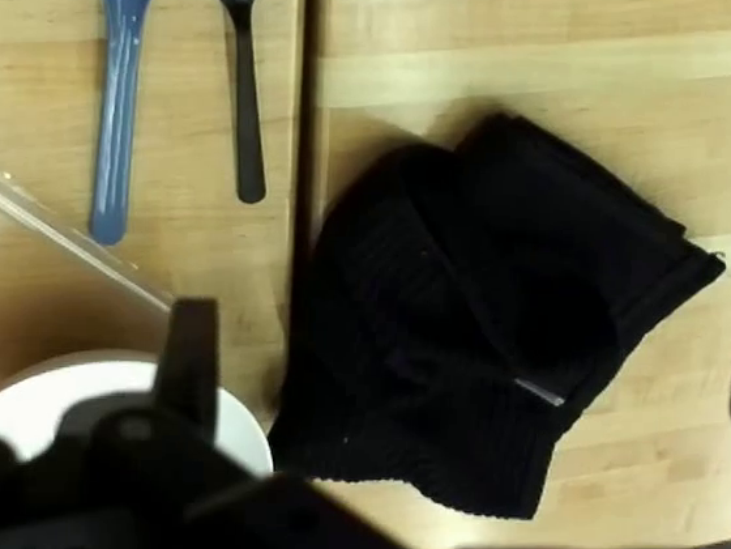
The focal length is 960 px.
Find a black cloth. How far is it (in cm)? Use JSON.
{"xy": [496, 272], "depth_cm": 48.6}
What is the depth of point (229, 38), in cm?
45.6
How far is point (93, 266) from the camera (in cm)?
49.3
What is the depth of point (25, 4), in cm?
42.4
